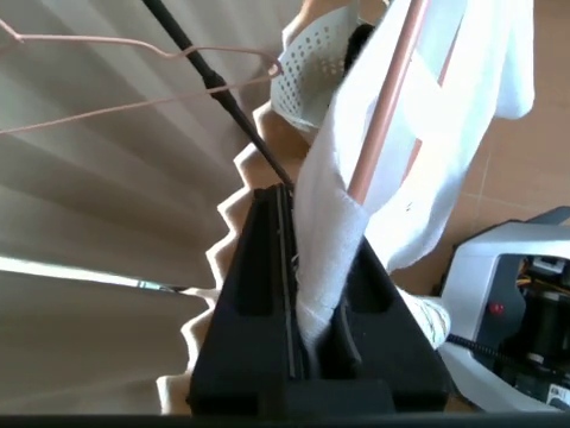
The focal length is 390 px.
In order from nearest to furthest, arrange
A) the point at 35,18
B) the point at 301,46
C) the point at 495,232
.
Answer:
the point at 35,18 < the point at 495,232 < the point at 301,46

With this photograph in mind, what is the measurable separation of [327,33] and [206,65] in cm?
83.4

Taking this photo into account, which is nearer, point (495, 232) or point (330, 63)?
point (495, 232)

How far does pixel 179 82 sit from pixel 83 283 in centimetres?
57.8

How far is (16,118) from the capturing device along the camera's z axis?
2.137 feet

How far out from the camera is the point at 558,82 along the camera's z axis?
1319mm

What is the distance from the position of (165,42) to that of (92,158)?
0.355 m

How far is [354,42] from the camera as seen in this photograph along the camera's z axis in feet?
3.909

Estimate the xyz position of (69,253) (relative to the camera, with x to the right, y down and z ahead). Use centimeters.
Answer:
(-48.8, 9.0, 84.9)

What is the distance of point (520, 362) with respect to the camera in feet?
2.988

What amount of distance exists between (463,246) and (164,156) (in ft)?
2.751

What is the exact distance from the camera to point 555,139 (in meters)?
1.270

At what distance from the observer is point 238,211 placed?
152.3 cm

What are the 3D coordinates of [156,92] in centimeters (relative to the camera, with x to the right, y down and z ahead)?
(-32.6, -30.8, 96.2)

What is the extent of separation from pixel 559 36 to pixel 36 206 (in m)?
1.675

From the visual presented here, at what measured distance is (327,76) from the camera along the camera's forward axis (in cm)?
151.0

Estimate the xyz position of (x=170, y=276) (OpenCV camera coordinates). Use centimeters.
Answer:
(-37.6, 20.5, 124.9)

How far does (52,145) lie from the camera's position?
0.730 metres

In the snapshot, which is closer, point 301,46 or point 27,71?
point 27,71

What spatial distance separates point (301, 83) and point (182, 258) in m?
0.776

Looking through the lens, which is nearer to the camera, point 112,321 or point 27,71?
point 27,71

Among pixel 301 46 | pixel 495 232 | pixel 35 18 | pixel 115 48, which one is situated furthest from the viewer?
pixel 301 46

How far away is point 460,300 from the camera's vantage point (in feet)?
3.239
